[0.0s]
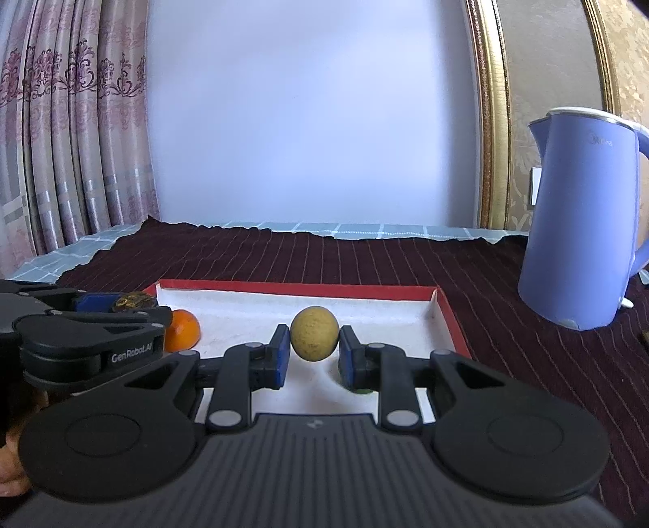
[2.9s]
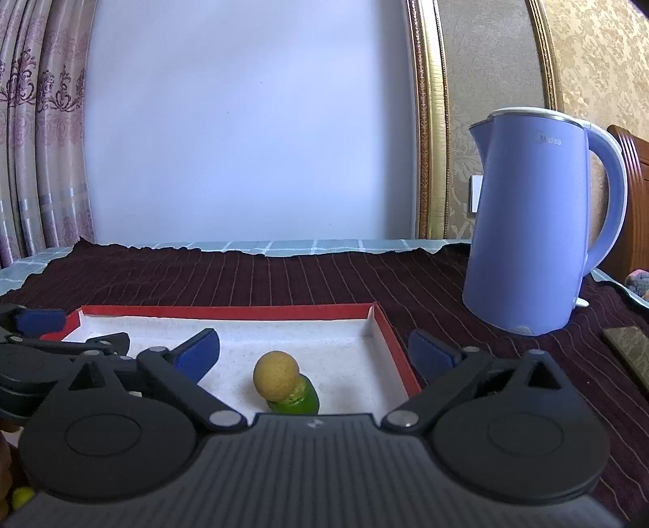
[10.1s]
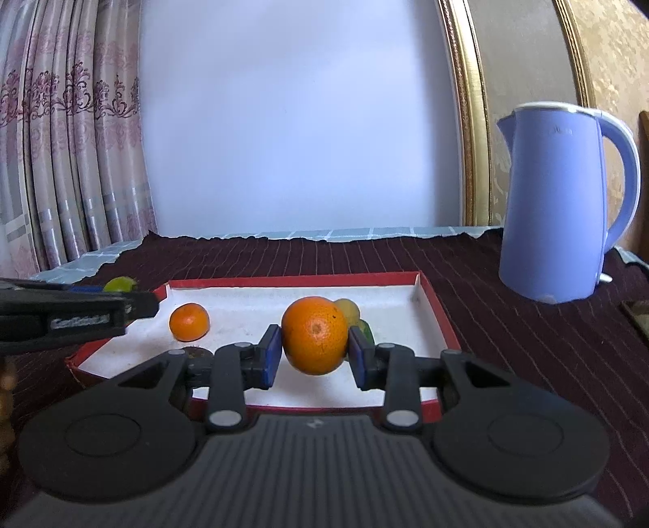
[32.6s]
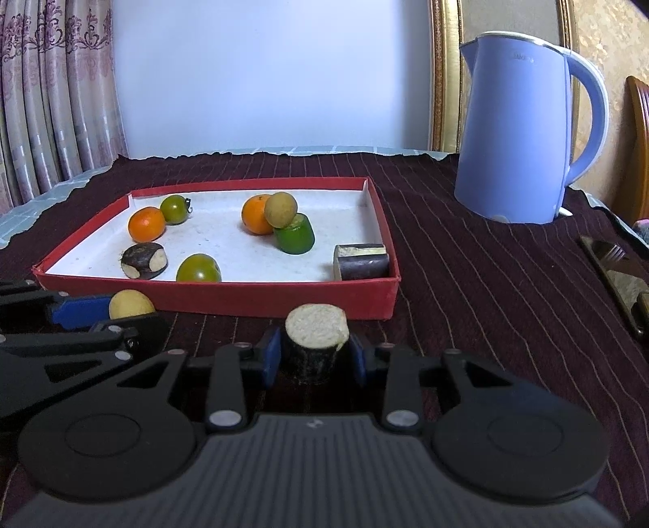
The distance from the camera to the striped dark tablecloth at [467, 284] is 215 mm.
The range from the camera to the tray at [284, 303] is 185 mm.
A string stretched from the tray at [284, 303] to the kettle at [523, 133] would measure 307 mm.
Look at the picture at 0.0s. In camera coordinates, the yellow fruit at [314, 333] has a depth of 130 mm.
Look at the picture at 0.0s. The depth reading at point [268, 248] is 512 mm.
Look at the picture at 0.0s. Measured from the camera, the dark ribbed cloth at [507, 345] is 229 mm away.
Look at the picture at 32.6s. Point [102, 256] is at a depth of 275 mm.
